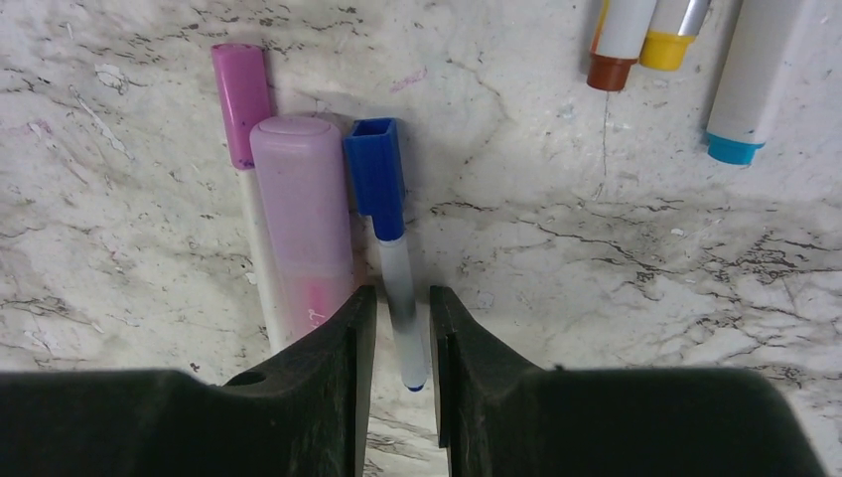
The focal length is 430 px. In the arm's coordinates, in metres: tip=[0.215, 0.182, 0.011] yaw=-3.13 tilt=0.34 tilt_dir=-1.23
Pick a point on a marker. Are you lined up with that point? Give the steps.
Marker: pixel (372, 149)
Where the gripper would land: (404, 294)
Offset right in the image ~ -0.004 m
Offset up in the image ~ 0.057 m
Image right, in the arm's axes = (cos(yaw), sin(yaw)) = (cos(-3.13), sin(-3.13)) = (-1.000, -0.012)
Image up, in the arm's axes = (-sin(yaw), cos(yaw)) = (0.012, -1.000)
Move = offset right * image right + offset up * image up = -0.004 * (-1.000, -0.012) + 0.057 * (0.012, -1.000) = (0.005, -0.057) m
Goal = tip + move = (0.215, 0.182) + (0.005, -0.057) = (0.220, 0.125) m
Length of the move = sqrt(0.005**2 + (-0.057)**2) = 0.057 m
Lined up (within 0.02 m)? 0.057 >= 0.02, so no
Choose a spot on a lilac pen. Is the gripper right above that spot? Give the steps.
Lilac pen: pixel (296, 141)
Where the gripper would land: (404, 294)
Offset right in the image ~ -0.022 m
Offset up in the image ~ 0.060 m
Image right, in the arm's axes = (cos(yaw), sin(yaw)) = (cos(-3.13), sin(-3.13)) = (-1.000, -0.012)
Image up, in the arm's axes = (-sin(yaw), cos(yaw)) = (0.012, -1.000)
Move = offset right * image right + offset up * image up = -0.022 * (-1.000, -0.012) + 0.060 * (0.012, -1.000) = (0.023, -0.060) m
Goal = tip + move = (0.215, 0.182) + (0.023, -0.060) = (0.238, 0.122) m
Length of the move = sqrt(0.023**2 + (-0.060)**2) = 0.064 m
Lined up (within 0.02 m)? 0.064 >= 0.02, so no
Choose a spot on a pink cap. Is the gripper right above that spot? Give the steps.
Pink cap: pixel (237, 59)
Where the gripper would land: (404, 294)
Offset right in the image ~ -0.038 m
Offset up in the image ~ 0.077 m
Image right, in the arm's axes = (cos(yaw), sin(yaw)) = (cos(-3.13), sin(-3.13)) = (-1.000, -0.012)
Image up, in the arm's axes = (-sin(yaw), cos(yaw)) = (0.012, -1.000)
Move = offset right * image right + offset up * image up = -0.038 * (-1.000, -0.012) + 0.077 * (0.012, -1.000) = (0.039, -0.077) m
Goal = tip + move = (0.215, 0.182) + (0.039, -0.077) = (0.254, 0.105) m
Length of the move = sqrt(0.039**2 + (-0.077)**2) = 0.086 m
Lined up (within 0.02 m)? 0.086 >= 0.02, so no
